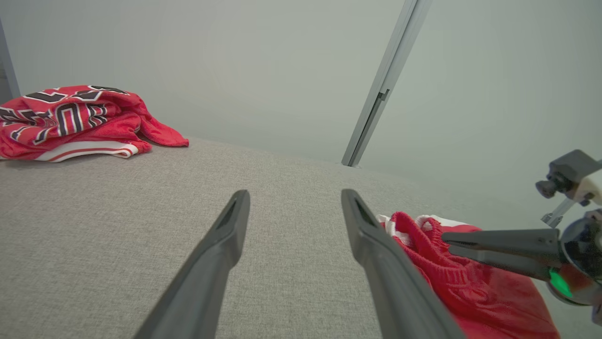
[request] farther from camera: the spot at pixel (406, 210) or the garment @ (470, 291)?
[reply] The spot at pixel (406, 210)
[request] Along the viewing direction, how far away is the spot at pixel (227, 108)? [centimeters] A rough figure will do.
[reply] 65 cm
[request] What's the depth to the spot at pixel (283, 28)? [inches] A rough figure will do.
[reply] 22 in
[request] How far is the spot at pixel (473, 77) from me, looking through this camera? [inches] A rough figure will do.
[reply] 26 in
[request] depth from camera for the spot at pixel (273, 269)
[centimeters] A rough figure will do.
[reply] 21 cm
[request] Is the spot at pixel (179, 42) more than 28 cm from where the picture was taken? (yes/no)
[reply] Yes
